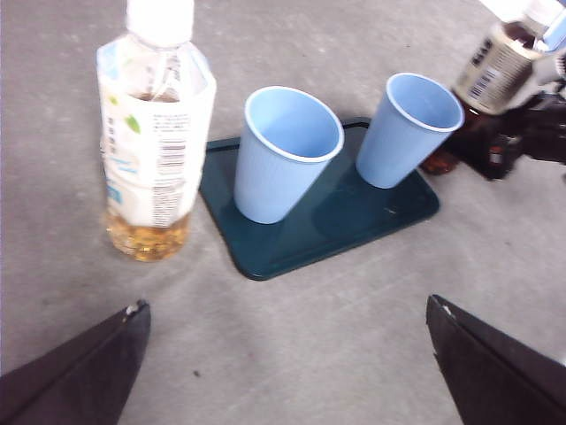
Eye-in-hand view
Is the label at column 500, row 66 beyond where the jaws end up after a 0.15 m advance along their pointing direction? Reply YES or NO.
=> YES
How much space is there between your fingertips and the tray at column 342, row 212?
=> 0.307 m
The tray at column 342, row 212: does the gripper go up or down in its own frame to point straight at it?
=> down
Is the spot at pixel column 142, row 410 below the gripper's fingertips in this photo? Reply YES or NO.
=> YES
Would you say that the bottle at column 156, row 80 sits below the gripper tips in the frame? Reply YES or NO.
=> NO
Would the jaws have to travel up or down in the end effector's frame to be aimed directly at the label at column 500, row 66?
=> up
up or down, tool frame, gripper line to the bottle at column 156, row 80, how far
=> up: 0.062 m
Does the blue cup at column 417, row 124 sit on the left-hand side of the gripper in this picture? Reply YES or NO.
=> NO
